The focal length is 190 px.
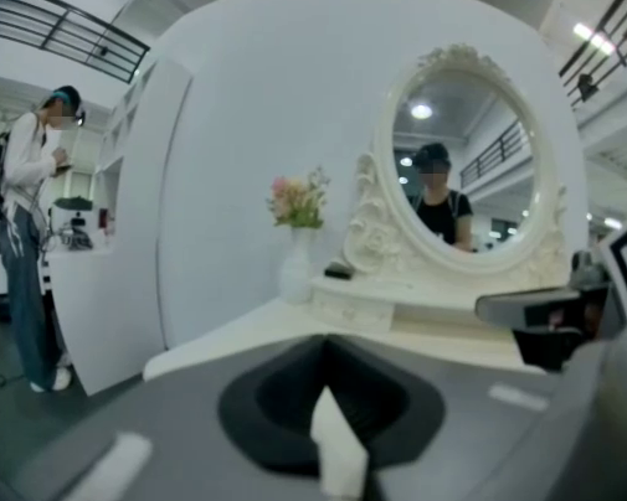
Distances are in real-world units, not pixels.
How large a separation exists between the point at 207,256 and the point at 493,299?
0.86 meters

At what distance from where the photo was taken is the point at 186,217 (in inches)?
30.70

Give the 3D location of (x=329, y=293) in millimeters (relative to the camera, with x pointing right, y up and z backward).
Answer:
(33, -88, -376)

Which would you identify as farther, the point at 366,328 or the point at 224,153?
the point at 224,153

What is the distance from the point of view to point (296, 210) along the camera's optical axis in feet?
1.41

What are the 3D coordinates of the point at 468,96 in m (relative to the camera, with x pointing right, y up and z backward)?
(0.452, 0.453, -0.343)

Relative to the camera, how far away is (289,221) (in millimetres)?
451

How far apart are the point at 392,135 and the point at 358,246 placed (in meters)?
0.32

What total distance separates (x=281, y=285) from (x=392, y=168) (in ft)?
1.36

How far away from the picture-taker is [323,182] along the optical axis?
0.39m

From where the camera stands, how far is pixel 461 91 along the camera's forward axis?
1.146 feet

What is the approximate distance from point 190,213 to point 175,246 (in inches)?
7.93

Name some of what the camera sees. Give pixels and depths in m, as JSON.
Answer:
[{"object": "shelf drawer", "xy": [353, 311], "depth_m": 0.361}]

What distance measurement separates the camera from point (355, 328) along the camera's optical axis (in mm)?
360

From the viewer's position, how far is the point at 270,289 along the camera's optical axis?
62.4cm

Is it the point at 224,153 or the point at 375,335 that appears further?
the point at 224,153

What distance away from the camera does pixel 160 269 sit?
898 millimetres

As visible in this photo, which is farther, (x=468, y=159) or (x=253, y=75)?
(x=253, y=75)
